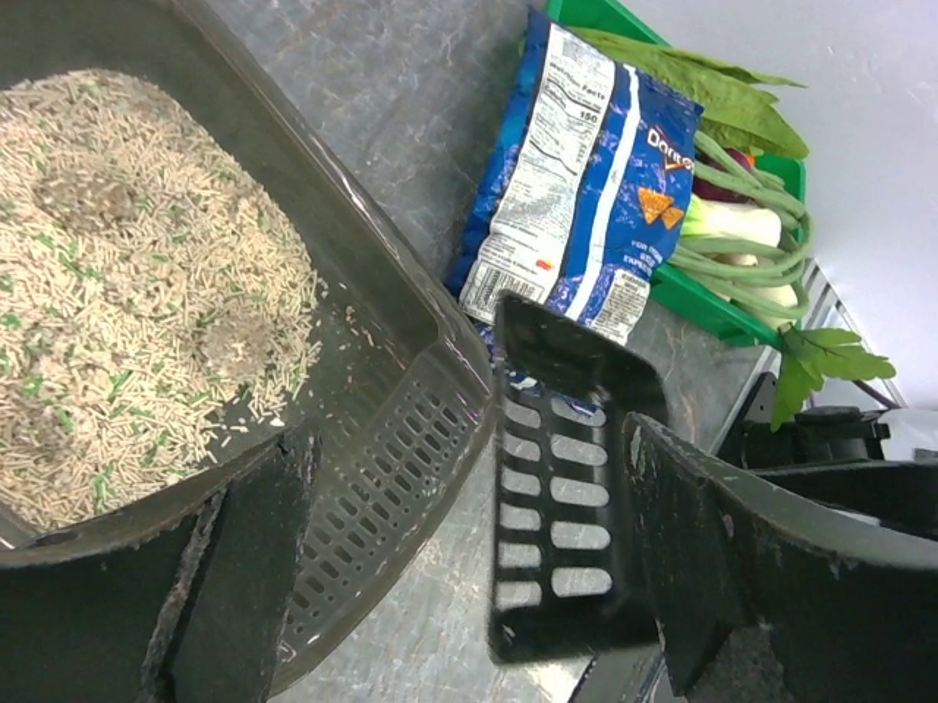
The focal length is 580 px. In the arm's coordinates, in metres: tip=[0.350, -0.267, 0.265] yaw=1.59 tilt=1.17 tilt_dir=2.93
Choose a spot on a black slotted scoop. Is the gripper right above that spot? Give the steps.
Black slotted scoop: at (567, 579)
Going straight down, the gripper lands at: (282, 469)
Error right in the image ≈ 0.060 m
Error up in the image ≈ -0.045 m
Image right, in the arm's axes = (cos(yaw), sin(yaw)) = (cos(1.59), sin(1.59)) = (-0.019, 1.000)
Image up, in the arm's axes = (-sin(yaw), cos(yaw)) = (-1.000, -0.019)
Move = error right * image right + error up * image up = 0.060 * (-0.019, 1.000) + (-0.045) * (-1.000, -0.019) = (0.044, 0.061) m
Goal = tip + move = (0.350, -0.267) + (0.044, 0.061) = (0.394, -0.206) m
Distance to move = sqrt(0.044^2 + 0.061^2) = 0.075 m
Lined up (within 0.02 m)? 0.075 >= 0.02, so no
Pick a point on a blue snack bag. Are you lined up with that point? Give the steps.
Blue snack bag: at (581, 204)
Going straight down, the gripper lands at: (282, 469)
Error right in the image ≈ 0.195 m
Error up in the image ≈ 0.202 m
Image right, in the arm's axes = (cos(yaw), sin(yaw)) = (cos(1.59), sin(1.59)) = (-0.019, 1.000)
Image up, in the arm's axes = (-sin(yaw), cos(yaw)) = (-1.000, -0.019)
Move = error right * image right + error up * image up = 0.195 * (-0.019, 1.000) + 0.202 * (-1.000, -0.019) = (-0.206, 0.191) m
Goal = tip + move = (0.350, -0.267) + (-0.206, 0.191) = (0.144, -0.076) m
Distance to move = sqrt((-0.206)^2 + 0.191^2) = 0.281 m
Lined up (within 0.02 m)? 0.281 >= 0.02, so no
